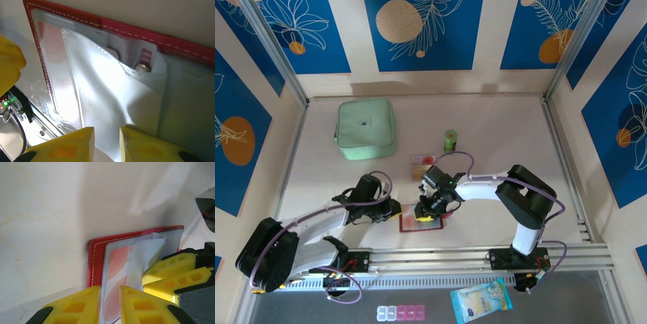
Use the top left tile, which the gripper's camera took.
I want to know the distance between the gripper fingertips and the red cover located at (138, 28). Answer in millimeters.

64 millimeters

